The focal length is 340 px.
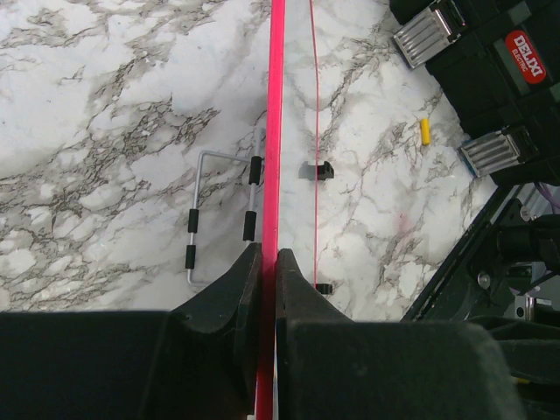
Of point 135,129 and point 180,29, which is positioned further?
point 180,29

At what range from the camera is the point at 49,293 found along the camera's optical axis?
0.316m

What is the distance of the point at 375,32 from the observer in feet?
1.803

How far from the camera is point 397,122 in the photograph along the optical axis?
21.28 inches

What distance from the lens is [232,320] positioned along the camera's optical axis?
0.240 feet

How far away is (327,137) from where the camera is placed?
1.569ft

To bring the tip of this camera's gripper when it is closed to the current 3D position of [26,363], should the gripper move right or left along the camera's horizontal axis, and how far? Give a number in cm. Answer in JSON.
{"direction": "left", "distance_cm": 1.7}

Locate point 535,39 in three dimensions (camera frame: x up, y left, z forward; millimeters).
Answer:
(233, -337, 453)

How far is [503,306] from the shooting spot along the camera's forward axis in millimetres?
583

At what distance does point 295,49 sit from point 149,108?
0.223 metres

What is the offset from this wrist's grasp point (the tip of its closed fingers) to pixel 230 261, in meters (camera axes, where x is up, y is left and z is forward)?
(-0.035, 0.053, 0.245)

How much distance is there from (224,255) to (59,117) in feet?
0.721

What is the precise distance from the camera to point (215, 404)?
5.1 centimetres

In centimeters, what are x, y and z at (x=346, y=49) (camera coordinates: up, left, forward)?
(25.0, -9.8, 51.7)

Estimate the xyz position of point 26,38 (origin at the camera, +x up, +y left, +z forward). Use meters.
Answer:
(0.174, 0.255, 0.338)

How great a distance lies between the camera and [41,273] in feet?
1.038

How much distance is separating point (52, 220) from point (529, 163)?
65.4 centimetres

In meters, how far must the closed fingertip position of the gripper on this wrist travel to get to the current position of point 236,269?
0.038

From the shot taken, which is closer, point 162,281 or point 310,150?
point 162,281

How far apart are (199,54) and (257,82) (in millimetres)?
78

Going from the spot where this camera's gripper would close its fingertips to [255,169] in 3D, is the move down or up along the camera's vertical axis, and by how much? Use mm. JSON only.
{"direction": "up", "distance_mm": 73}

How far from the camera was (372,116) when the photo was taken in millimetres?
520

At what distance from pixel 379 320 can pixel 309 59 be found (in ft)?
1.253

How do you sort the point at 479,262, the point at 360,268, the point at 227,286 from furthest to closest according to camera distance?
the point at 479,262 → the point at 360,268 → the point at 227,286

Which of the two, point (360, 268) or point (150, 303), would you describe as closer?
point (150, 303)

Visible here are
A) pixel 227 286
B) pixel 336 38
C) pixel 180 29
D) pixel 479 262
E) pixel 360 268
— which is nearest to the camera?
pixel 227 286

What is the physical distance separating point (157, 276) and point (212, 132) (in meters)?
0.176
